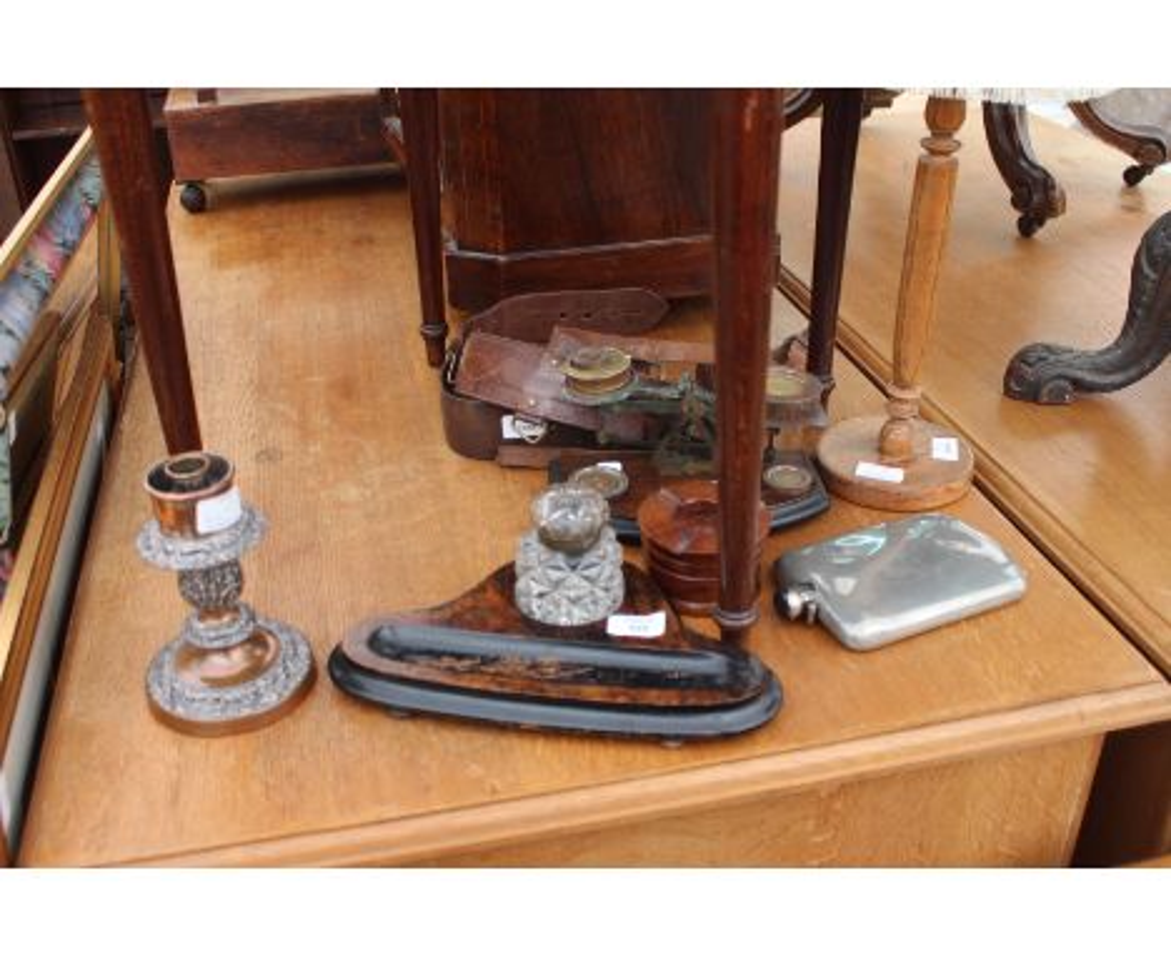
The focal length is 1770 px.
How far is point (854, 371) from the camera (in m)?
1.397
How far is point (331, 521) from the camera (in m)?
1.192
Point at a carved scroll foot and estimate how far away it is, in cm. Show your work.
Pixel: (1022, 168)
Edge pixels: (994, 103), (1044, 223)
Span in the image = √((1044 − 994)² + (223 − 103)²) = 130 px
Real span ≈ 12.2 cm
Depth = focal length × real span / span in the image = 1770 × 12.2 / 130 = 166.1 cm
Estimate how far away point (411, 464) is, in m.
1.259
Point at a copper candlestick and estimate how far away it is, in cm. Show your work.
Pixel: (218, 626)
Edge pixels: (186, 454), (241, 732)
Span in the image = √((241 − 186)² + (732 − 454)²) = 283 px
Real span ≈ 16.1 cm
Depth = focal length × real span / span in the image = 1770 × 16.1 / 283 = 100.7 cm
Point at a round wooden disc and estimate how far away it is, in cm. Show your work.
Pixel: (917, 471)
Edge pixels: (819, 454), (969, 481)
Span in the image = √((969 − 819)² + (481 − 454)²) = 152 px
Real span ≈ 10.4 cm
Depth = focal length × real span / span in the image = 1770 × 10.4 / 152 = 121.1 cm
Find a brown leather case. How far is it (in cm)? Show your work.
Pixel: (526, 364)
Edge pixels: (444, 429), (641, 289)
Span in the image = √((641 − 444)² + (429 − 289)²) = 242 px
Real span ≈ 17.1 cm
Depth = focal length × real span / span in the image = 1770 × 17.1 / 242 = 125.1 cm
